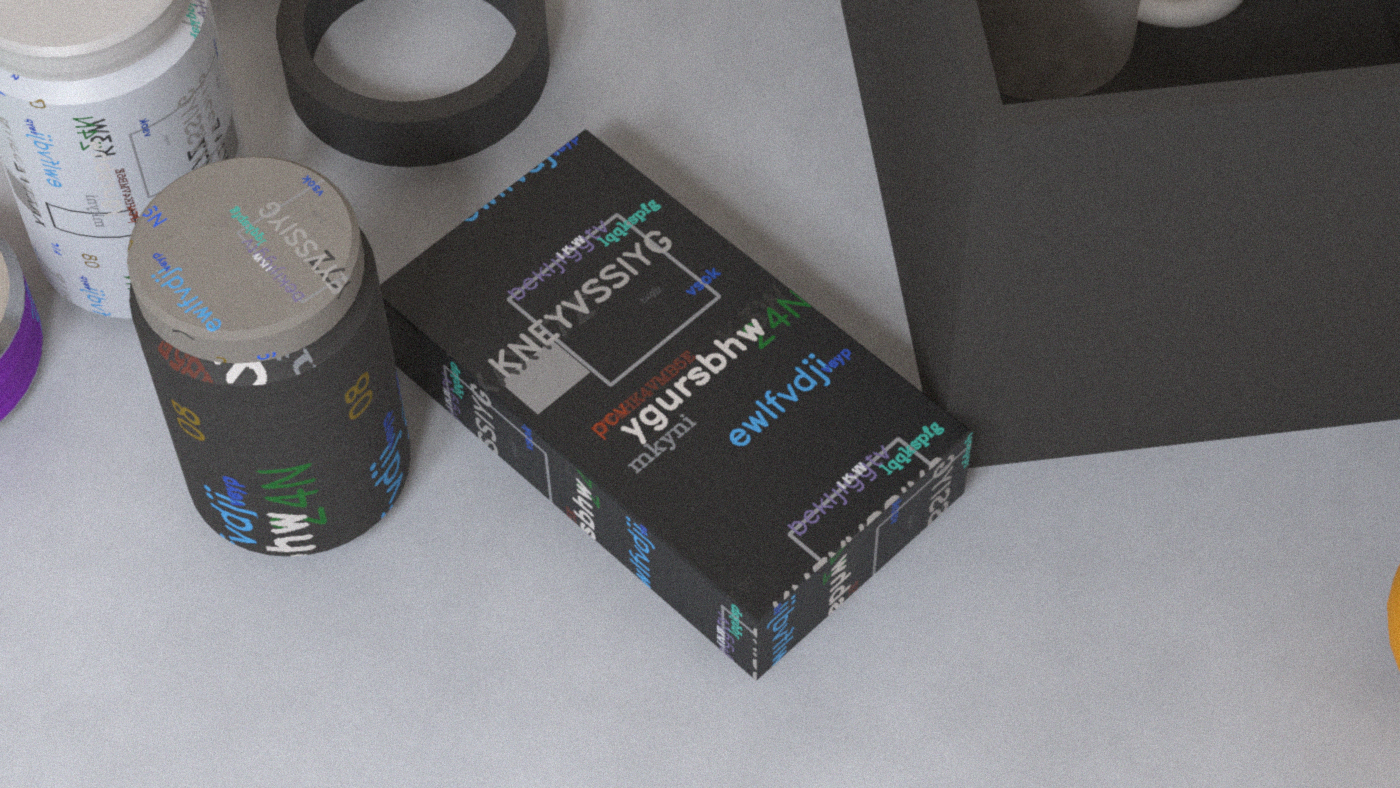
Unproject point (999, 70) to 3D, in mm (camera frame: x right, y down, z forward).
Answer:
(105, -113, 916)

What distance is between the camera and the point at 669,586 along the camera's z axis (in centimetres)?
80.2

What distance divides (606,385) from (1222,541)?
0.200m

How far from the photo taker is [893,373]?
816 millimetres

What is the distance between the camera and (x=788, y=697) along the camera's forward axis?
2.607 feet

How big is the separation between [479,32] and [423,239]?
0.096 metres

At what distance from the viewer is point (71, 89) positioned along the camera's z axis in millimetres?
779

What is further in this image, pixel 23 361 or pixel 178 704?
pixel 23 361

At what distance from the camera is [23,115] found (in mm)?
789

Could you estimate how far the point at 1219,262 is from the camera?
76.3cm

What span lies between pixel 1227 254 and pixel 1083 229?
49 mm

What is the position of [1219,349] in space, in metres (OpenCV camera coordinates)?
(0.159, -0.014, 0.801)

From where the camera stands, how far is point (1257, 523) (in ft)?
2.714

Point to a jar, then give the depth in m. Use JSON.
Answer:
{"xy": [270, 354], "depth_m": 0.734}

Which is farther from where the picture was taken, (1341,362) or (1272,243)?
(1341,362)

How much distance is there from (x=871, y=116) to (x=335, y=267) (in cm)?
24.1

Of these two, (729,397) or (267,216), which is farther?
(729,397)

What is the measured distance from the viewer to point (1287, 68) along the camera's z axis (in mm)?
930
